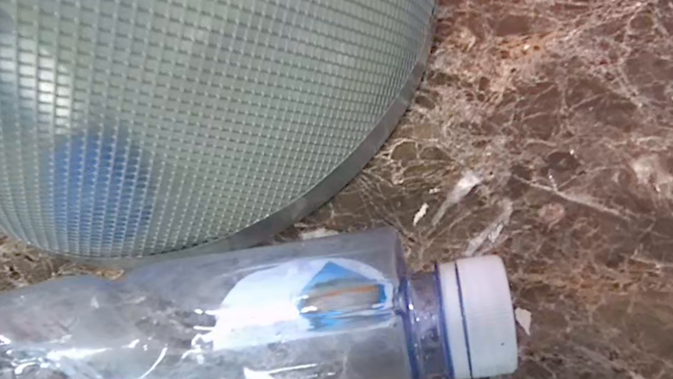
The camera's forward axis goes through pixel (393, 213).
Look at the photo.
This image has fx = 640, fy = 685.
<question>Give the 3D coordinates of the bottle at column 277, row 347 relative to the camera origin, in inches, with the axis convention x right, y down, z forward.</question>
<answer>(-1.1, 1.0, 6.5)</answer>
